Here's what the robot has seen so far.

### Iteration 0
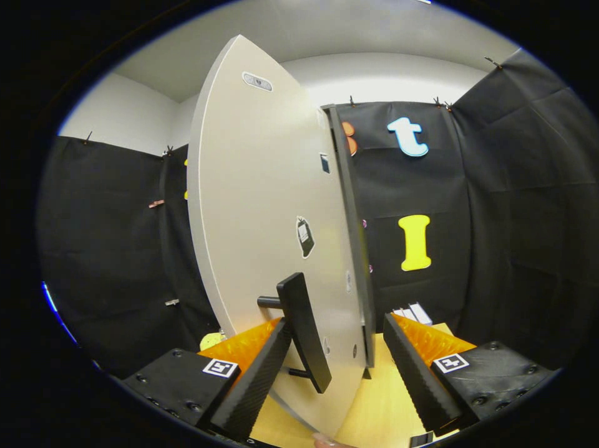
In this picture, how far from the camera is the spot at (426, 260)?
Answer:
820 millimetres
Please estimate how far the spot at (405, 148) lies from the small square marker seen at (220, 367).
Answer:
1063 millimetres
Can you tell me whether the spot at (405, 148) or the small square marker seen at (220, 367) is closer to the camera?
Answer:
the small square marker seen at (220, 367)
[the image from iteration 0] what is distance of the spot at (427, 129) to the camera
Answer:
797 millimetres
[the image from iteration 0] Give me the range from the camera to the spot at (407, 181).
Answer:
838 millimetres

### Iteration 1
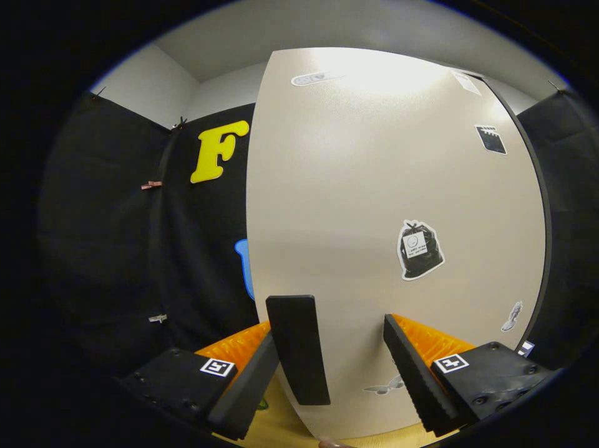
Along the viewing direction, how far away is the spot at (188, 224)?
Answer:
746 millimetres

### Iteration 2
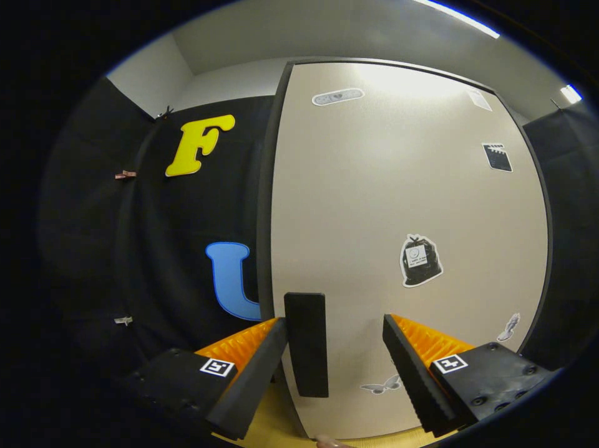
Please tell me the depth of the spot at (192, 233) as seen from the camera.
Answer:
614 millimetres
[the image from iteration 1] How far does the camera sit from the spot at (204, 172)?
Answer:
759 millimetres
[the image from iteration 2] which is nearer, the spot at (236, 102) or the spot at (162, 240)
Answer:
the spot at (162, 240)
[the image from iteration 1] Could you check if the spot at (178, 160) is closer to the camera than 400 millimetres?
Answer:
no
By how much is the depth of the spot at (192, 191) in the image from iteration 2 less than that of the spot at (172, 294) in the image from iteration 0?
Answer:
360 millimetres
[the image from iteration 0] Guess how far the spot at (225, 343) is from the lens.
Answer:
97 millimetres
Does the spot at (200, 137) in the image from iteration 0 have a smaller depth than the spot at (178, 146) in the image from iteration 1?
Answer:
yes
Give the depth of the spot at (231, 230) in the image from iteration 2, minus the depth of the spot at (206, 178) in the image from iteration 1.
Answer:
-140 millimetres
